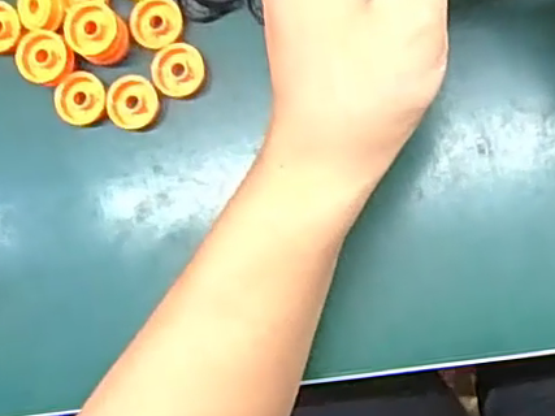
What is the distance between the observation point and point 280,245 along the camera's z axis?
0.971 feet

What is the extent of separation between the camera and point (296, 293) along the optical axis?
0.308 m

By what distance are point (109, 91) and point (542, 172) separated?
21.4 cm

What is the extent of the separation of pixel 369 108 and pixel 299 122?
0.026m

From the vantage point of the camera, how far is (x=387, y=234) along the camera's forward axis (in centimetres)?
36.9

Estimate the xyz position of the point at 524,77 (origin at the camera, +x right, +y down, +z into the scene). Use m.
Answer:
(0.118, -0.062, 0.366)

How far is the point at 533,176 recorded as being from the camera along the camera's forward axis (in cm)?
35.9

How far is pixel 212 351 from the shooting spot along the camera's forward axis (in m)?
0.310

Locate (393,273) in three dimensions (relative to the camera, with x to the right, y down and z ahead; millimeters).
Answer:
(56, 32, 367)

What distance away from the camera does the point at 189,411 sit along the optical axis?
0.314 metres

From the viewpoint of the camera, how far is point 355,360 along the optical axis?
36.0cm

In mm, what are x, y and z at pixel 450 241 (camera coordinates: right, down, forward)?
(83, 16, 366)

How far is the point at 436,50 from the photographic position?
0.277 meters

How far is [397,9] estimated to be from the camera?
0.887 feet

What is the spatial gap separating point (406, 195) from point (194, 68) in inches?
4.81
